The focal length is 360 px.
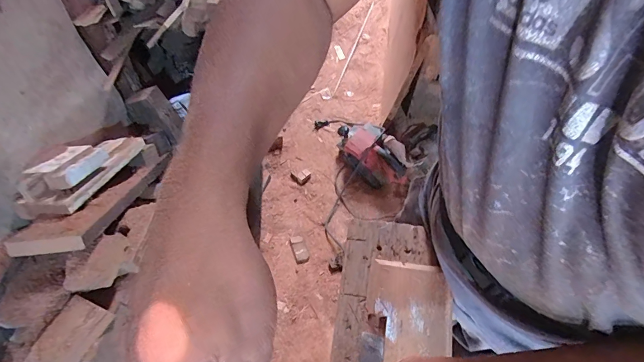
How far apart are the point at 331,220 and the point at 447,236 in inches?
42.59

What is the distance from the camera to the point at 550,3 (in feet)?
0.585

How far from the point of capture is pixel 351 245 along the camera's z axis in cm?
52.3

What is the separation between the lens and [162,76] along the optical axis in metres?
1.635

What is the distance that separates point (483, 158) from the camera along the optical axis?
0.833 ft

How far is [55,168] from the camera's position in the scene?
0.880 metres

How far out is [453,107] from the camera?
0.856ft

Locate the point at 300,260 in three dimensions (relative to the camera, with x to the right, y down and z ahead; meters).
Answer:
(-0.080, 0.296, 1.339)

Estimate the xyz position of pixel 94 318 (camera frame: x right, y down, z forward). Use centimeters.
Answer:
(-50.0, 30.1, 78.9)

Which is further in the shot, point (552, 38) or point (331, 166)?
point (331, 166)

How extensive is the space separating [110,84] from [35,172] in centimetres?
38.6

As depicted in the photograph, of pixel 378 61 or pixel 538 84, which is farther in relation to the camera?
pixel 378 61

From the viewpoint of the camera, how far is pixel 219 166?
20.0cm

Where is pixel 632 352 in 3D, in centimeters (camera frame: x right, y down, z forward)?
(21.9, 12.1, 25.3)

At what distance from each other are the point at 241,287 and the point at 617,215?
0.677 feet

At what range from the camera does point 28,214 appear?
864 mm

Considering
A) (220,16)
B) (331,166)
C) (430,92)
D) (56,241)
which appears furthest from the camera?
(331,166)

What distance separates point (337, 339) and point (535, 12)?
16.25 inches

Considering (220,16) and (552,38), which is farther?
(220,16)

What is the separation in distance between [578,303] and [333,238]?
1168 millimetres

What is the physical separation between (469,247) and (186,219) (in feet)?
0.810

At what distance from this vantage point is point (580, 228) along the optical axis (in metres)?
0.225

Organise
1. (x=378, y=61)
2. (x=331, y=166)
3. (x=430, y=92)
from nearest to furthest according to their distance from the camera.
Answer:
(x=430, y=92) < (x=331, y=166) < (x=378, y=61)
